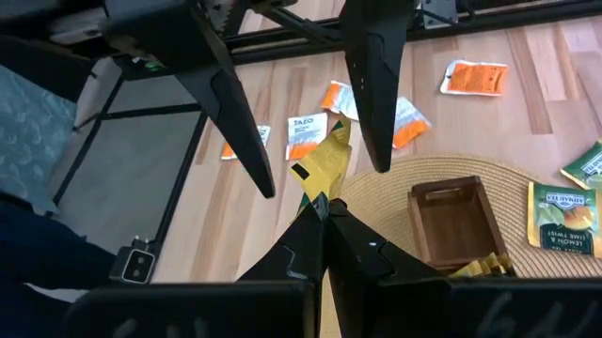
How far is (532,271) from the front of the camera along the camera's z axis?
317 millimetres

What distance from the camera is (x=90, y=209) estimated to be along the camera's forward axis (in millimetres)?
1787

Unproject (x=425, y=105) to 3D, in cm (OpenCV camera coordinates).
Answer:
(18.9, -9.1, 45.7)

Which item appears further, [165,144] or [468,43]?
[165,144]

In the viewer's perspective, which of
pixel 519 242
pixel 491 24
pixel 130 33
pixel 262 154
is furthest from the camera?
pixel 491 24

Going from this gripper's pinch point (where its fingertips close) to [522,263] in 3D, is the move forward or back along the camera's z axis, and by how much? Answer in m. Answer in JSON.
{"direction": "forward", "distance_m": 0.214}

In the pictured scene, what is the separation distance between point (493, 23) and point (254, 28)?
45.1cm

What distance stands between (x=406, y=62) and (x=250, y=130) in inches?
18.43

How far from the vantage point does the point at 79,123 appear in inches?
89.34

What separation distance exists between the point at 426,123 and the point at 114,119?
2.310m

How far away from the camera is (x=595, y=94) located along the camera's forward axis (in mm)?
388

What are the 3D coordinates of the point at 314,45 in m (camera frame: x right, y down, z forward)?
(0.029, -0.228, 0.578)

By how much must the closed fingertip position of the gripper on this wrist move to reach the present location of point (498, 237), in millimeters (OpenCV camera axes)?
(186, 52, 191)

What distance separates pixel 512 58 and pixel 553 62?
50mm

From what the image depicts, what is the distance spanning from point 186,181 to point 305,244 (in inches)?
19.54

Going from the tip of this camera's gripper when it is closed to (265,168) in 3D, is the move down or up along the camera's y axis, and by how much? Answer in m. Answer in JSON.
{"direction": "up", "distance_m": 0.018}

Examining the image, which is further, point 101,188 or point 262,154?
point 101,188

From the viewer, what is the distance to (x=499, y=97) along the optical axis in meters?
0.427

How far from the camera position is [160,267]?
0.461 m

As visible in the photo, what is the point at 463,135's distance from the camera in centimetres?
41.6

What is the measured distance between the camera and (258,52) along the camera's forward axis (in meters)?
0.623

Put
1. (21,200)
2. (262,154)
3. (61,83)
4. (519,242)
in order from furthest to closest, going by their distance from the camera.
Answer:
(61,83) > (21,200) > (519,242) > (262,154)

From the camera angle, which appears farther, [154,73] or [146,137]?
[146,137]

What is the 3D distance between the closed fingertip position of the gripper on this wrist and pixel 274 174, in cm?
37.4

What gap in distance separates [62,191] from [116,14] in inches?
93.64

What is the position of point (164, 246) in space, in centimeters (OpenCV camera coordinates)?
(-21.1, 12.6, 47.7)

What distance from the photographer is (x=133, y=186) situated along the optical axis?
1775 millimetres
